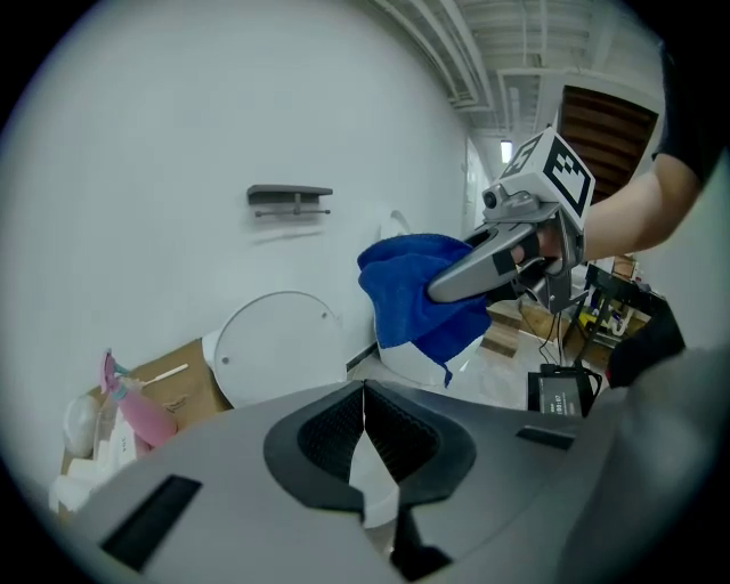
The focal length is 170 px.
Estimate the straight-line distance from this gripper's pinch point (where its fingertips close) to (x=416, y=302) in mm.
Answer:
71

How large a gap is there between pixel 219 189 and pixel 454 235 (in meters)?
2.597

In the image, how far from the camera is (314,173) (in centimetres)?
61.2

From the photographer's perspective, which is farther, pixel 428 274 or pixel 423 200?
pixel 423 200

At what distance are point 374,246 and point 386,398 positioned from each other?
0.140m

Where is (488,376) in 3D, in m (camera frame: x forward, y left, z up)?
(1.029, -0.922, -0.619)

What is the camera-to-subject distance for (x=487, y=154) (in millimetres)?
2836

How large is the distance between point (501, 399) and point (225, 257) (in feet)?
5.349

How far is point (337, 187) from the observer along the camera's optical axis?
2.339ft

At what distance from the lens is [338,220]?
2.528 feet

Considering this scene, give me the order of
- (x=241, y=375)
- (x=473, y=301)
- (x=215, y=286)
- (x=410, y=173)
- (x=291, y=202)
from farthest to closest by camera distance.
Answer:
(x=410, y=173), (x=291, y=202), (x=215, y=286), (x=241, y=375), (x=473, y=301)

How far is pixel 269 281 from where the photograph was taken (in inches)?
23.97

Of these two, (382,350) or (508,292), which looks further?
(382,350)

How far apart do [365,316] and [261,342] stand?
795 mm

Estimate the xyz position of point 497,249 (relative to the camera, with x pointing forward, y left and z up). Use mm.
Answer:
(113, -105, 34)

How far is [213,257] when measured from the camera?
44.3cm

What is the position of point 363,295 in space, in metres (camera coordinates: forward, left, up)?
(1.054, -0.002, -0.020)

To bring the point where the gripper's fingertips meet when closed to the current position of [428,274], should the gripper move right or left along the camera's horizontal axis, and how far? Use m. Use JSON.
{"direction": "right", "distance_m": 0.050}

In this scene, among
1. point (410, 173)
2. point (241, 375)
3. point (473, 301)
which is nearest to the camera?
point (473, 301)

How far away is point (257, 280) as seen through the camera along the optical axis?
0.570 meters

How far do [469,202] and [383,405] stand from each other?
3485 millimetres

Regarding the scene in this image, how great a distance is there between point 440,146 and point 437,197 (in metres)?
0.574

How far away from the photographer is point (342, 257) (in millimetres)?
850

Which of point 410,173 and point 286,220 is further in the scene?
point 410,173

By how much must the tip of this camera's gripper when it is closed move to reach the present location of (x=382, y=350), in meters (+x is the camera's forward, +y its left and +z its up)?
(1.063, -0.130, -0.355)

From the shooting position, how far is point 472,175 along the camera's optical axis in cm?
242.3

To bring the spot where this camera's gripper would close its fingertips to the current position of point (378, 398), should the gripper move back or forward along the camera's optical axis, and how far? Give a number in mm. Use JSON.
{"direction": "back", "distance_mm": 21}
